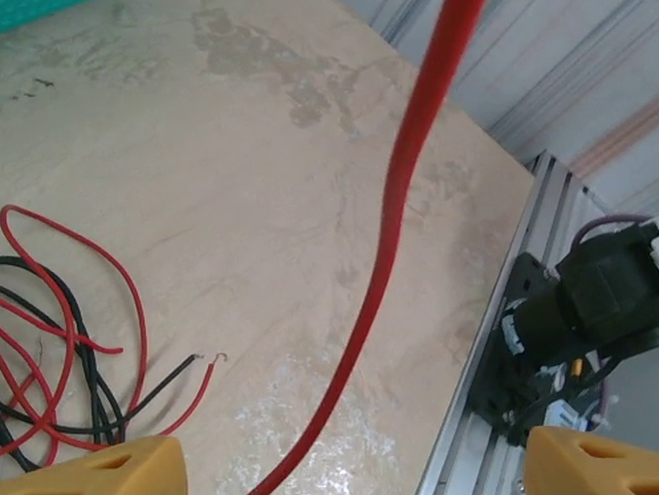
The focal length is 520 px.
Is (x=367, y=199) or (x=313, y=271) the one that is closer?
(x=313, y=271)

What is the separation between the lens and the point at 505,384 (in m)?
0.42

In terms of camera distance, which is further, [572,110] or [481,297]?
[572,110]

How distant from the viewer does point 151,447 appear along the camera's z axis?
84 mm

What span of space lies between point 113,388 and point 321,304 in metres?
0.15

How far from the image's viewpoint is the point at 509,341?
43.8cm

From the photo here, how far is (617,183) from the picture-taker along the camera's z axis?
0.66 metres

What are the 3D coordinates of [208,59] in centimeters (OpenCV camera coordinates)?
(-10.4, -16.3, 45.5)

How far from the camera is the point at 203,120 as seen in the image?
1.366 feet

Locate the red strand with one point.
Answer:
(391, 214)

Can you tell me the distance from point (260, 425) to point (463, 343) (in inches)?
7.74

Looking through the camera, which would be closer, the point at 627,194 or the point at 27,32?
the point at 27,32

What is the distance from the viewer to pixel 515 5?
593 millimetres

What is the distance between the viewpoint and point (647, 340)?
0.35m

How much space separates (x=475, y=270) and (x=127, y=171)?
31.3 cm

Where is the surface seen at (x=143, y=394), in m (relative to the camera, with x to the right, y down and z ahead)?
(-0.105, 0.083, 0.292)

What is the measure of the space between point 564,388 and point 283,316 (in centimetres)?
27.3

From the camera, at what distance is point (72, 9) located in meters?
0.41
